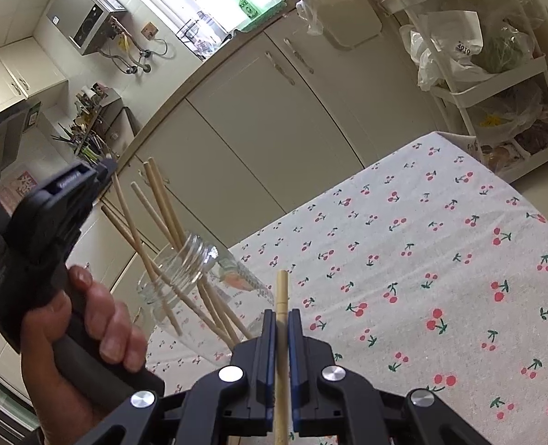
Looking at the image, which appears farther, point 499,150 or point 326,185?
point 326,185

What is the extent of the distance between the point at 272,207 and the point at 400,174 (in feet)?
2.92

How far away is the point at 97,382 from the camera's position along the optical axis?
0.385ft

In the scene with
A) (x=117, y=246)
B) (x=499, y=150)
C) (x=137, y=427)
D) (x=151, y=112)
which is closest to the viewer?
(x=137, y=427)

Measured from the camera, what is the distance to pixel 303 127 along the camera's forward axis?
93.7 cm

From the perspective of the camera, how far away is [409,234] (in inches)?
8.71

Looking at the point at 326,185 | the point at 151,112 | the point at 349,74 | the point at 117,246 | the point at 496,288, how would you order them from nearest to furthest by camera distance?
the point at 496,288
the point at 349,74
the point at 326,185
the point at 117,246
the point at 151,112

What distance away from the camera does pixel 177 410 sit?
0.201ft

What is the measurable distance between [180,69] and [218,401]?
167.7 cm

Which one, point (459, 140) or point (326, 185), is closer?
point (459, 140)

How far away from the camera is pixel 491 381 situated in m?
0.10

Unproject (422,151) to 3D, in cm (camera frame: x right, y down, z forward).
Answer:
(17.0, -8.6, 28.9)

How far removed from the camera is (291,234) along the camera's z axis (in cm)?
36.0

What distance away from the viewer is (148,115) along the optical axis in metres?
1.55

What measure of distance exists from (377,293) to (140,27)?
5.851 ft

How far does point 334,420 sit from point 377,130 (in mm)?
955

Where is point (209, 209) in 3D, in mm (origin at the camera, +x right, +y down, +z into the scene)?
(-285, -60, 1233)

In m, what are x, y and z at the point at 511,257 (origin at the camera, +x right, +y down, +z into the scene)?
(0.153, 0.018, 0.135)

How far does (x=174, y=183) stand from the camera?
46.29 inches

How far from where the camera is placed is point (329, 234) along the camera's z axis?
30.4cm

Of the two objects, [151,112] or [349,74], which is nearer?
[349,74]

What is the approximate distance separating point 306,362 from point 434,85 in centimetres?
80.4

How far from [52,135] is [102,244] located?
112.0 cm
